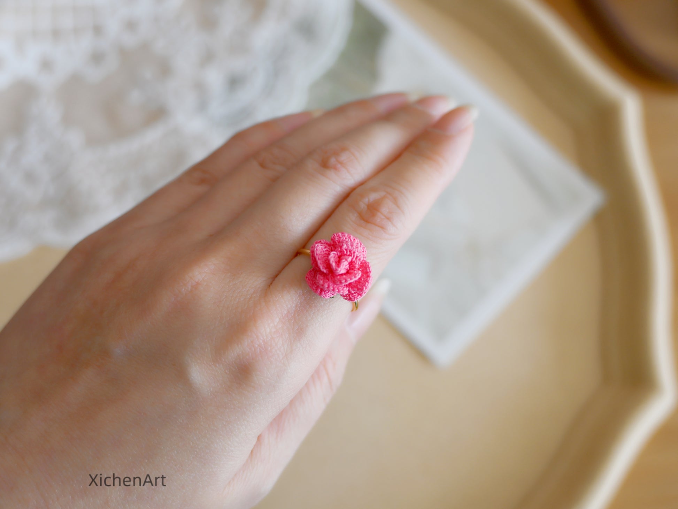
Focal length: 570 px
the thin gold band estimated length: 2.1 cm
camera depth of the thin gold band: 14.6 cm
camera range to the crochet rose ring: 13.3 cm
